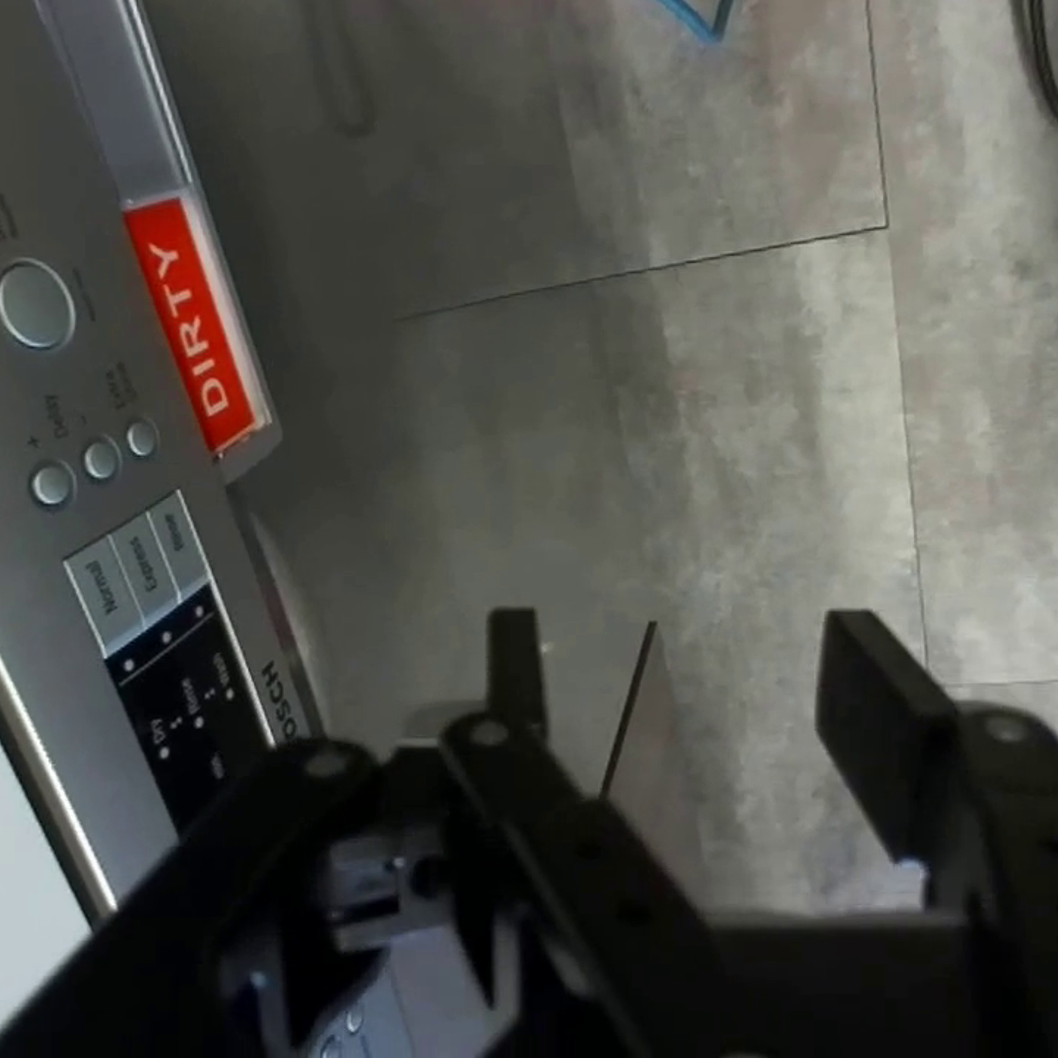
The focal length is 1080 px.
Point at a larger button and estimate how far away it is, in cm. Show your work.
Location: (36, 303)
Edge pixels: (26, 261), (44, 350)
Size in pixels = √((44 − 26)² + (350 − 261)²) = 91 px
True size ≈ 2.2 cm
Depth = focal length × true size ÷ size in pixels = 1080 × 2.2 ÷ 91 = 26.1 cm
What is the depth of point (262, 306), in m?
0.999
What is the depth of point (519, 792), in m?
0.109
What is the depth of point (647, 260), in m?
0.935
